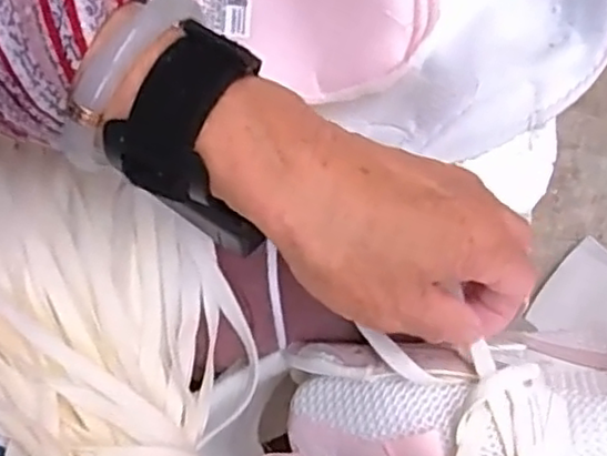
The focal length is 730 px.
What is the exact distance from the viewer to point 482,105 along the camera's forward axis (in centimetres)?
29.8

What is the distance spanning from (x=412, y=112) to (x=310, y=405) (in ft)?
0.457

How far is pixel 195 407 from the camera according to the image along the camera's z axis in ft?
1.119

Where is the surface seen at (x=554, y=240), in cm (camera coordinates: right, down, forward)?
(24.7, 1.2, 69.1)

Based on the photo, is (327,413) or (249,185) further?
(327,413)

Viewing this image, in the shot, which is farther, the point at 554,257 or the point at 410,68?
the point at 554,257

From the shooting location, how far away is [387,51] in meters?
0.328

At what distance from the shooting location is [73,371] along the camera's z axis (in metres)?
0.316

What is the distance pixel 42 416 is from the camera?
1.016 feet

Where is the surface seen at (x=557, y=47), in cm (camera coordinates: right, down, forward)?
(10.6, -7.5, 29.6)

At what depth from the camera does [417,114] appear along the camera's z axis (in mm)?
321

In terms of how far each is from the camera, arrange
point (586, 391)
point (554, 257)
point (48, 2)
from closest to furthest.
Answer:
point (48, 2) → point (586, 391) → point (554, 257)

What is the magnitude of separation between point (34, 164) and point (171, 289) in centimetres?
8.0

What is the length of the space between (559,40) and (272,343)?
18.7 cm

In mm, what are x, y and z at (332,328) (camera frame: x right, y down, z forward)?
(14, 46, 333)

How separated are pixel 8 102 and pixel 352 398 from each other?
177 millimetres

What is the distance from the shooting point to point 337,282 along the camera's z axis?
247 mm

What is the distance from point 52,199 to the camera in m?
0.328

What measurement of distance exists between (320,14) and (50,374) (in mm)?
195

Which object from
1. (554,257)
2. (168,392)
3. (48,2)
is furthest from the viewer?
(554,257)

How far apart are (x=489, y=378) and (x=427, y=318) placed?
5.1 cm

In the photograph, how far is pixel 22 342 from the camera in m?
0.316

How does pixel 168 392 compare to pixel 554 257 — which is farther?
pixel 554 257
